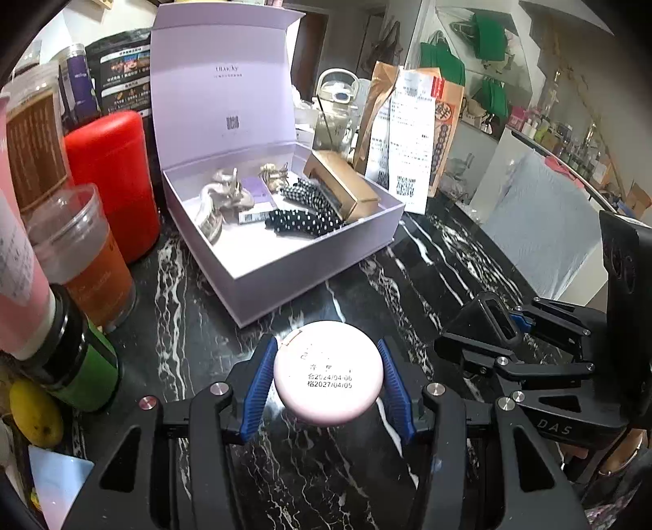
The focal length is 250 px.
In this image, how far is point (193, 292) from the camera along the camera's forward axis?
21.2 centimetres

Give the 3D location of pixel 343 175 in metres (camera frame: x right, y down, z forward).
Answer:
(0.023, -0.122, 0.286)

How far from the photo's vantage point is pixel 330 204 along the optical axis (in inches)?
12.20

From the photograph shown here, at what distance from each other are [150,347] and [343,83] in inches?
23.62

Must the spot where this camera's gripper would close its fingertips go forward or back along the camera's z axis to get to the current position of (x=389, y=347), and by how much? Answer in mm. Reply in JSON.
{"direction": "back", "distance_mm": 25}

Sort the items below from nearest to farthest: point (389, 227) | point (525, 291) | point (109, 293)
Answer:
point (109, 293), point (389, 227), point (525, 291)

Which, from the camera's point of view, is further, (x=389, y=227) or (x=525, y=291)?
(x=525, y=291)

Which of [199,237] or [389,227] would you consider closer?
[199,237]

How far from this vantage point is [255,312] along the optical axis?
0.659 feet

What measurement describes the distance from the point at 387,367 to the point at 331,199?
23.7 centimetres

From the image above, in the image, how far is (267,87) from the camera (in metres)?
0.295

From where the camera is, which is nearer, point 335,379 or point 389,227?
point 335,379

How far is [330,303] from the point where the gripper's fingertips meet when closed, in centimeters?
10.4

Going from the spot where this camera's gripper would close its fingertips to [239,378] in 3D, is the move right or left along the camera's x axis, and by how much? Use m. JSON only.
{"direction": "left", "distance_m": 0.031}

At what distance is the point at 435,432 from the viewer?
0.057 metres

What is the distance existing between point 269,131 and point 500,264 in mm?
430

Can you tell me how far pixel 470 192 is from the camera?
179.3 cm

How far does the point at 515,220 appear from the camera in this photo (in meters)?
0.713

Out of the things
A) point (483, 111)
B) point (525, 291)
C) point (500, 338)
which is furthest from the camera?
point (483, 111)

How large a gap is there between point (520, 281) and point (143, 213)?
1.768 feet

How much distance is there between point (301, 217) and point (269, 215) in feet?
0.150

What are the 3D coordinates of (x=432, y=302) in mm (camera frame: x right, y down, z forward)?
(120, 29, 258)

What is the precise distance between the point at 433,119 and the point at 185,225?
39.4 cm

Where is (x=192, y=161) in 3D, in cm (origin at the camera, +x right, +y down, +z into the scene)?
(-17.5, -15.1, 27.3)

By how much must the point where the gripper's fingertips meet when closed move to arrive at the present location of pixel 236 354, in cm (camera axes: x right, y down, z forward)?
(-6.9, 2.7, 5.1)

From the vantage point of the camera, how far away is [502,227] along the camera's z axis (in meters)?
0.758

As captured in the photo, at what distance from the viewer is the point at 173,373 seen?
157 mm
